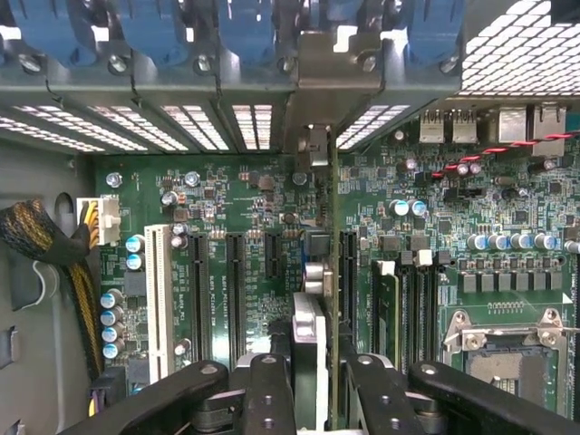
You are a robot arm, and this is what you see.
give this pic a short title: robot gripper inside a computer case
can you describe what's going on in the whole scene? a black gripper reaches into a metal computer case from the bottom of the view, over a green circuit board with slots, capacitors and a metal-framed socket on the right. a thin upright card with a metal bracket stands near the middle, and there's a bundle of black and yellow cables on the left. blue plastic clips and vented metal slot covers run along the top.
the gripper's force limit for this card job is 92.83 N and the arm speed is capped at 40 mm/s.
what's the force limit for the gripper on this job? the gripper's force limit is 92.83 N.
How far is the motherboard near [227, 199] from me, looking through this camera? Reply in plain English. Maybe 19.7 cm.
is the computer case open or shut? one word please open
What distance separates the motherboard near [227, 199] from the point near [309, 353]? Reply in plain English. It's about 10.4 cm.
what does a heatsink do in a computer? draws heat away from components
